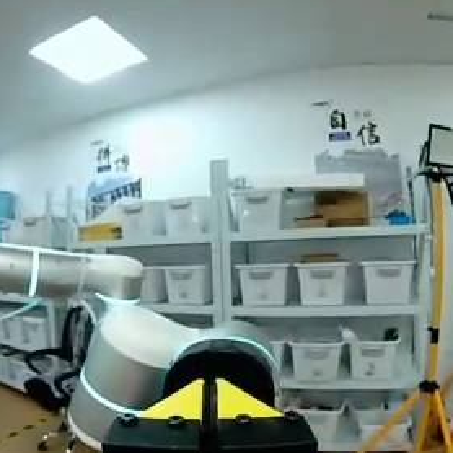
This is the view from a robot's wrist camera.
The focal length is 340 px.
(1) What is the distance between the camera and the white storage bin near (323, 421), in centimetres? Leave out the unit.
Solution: 174.3
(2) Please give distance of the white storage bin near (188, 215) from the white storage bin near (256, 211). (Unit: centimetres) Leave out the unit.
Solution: 43.3
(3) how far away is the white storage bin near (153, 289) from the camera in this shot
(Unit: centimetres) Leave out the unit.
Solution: 213.5
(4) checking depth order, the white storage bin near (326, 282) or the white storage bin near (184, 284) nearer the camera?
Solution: white storage bin near (326, 282)
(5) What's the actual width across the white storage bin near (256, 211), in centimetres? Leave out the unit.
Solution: 25.3
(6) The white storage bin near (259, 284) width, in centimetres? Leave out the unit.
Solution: 25.9
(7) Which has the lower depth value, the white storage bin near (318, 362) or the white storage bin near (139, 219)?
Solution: white storage bin near (318, 362)
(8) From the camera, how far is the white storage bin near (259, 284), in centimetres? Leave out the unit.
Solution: 186.3
